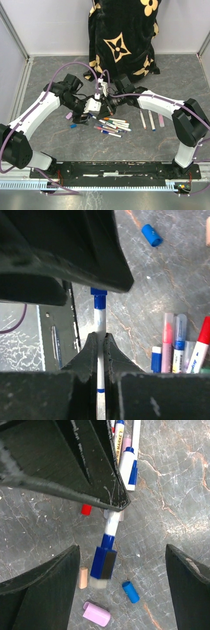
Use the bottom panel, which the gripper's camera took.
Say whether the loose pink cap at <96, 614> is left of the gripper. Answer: yes
